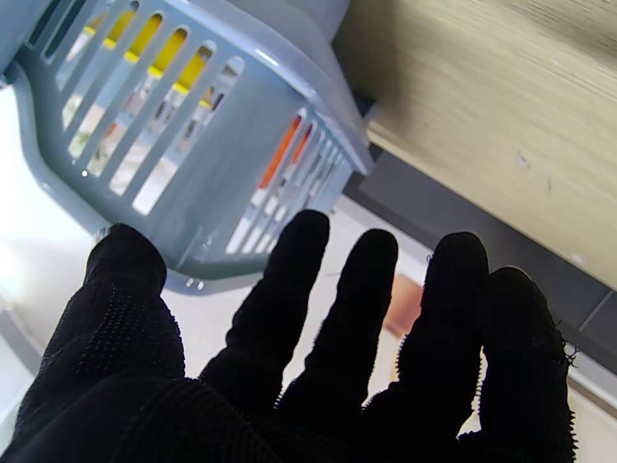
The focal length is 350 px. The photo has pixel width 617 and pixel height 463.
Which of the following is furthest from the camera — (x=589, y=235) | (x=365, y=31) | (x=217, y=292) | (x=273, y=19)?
(x=589, y=235)

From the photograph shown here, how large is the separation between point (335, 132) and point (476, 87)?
0.302 ft

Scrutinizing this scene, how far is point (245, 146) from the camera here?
7.68 inches

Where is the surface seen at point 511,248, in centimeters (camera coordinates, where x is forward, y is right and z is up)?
(52.1, 29.4, -2.5)

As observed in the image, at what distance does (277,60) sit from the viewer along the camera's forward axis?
0.567 ft

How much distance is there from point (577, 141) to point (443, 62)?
0.294 feet

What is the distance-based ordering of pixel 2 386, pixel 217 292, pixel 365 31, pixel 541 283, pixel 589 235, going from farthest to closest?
pixel 2 386 > pixel 541 283 > pixel 589 235 > pixel 365 31 > pixel 217 292

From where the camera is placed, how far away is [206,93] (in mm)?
193

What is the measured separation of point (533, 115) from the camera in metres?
0.212

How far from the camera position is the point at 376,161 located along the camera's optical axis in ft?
1.981

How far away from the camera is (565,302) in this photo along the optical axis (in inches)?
19.57

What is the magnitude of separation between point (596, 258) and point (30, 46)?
53.4 centimetres

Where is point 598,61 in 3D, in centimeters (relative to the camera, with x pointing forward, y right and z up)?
(14.7, 11.8, 6.9)

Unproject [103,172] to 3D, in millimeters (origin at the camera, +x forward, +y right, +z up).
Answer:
(198, -118, 34)

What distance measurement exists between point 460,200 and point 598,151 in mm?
351

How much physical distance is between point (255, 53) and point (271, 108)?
29mm

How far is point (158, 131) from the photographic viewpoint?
195 mm

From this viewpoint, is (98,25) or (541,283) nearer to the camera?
(98,25)

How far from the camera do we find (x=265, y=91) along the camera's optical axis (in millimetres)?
192

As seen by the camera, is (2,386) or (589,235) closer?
(589,235)

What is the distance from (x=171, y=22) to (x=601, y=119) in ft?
0.761

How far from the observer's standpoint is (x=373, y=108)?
37.3 cm
